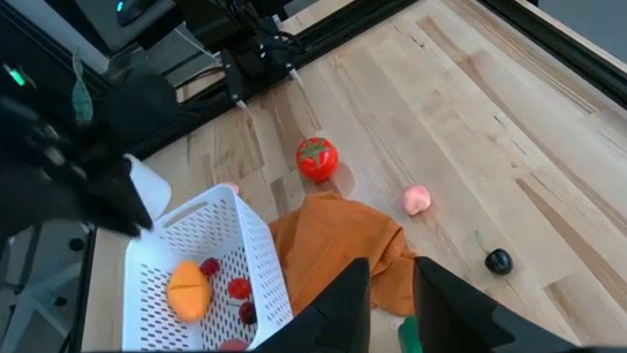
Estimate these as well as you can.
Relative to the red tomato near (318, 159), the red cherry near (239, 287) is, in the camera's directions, 8 cm left, 15 cm down and 5 cm back.
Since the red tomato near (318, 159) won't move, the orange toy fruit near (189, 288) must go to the right in the image to meet it.
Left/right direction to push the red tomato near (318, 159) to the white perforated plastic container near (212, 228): left.
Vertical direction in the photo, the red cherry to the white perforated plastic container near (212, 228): up.
